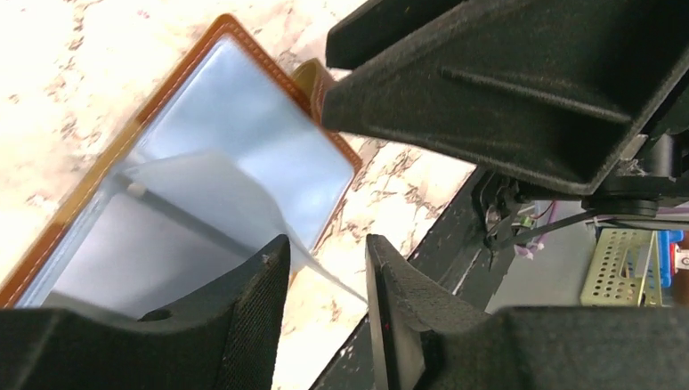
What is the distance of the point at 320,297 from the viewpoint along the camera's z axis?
216mm

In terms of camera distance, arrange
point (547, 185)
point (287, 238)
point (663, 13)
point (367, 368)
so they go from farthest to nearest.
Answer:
point (367, 368), point (287, 238), point (547, 185), point (663, 13)

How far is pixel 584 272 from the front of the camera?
666mm

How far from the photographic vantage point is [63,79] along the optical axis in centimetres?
12.8

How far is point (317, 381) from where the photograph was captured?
0.712 feet

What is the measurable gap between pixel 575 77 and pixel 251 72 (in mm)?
119

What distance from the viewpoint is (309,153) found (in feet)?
0.621

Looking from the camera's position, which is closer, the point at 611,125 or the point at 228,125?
the point at 611,125

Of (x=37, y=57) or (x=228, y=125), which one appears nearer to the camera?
(x=37, y=57)

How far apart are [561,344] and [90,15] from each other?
165 millimetres

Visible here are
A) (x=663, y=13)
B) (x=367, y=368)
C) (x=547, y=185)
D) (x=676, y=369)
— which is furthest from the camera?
(x=367, y=368)

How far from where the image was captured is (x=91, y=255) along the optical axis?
13.4 centimetres

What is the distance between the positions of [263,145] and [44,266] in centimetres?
8.9

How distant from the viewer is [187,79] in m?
0.148

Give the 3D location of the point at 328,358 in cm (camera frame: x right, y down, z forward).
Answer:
(-0.9, 9.4, 22.1)

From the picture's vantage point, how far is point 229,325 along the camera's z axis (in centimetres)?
6.9

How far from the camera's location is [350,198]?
23.3 cm

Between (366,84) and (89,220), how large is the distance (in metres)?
0.106

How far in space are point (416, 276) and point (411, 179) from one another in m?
0.187

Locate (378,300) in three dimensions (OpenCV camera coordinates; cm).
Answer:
(0.9, 2.6, 9.6)

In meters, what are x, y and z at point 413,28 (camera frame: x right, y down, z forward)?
(0.026, -0.062, 0.143)

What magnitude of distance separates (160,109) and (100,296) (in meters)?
0.071

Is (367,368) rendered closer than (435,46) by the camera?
No
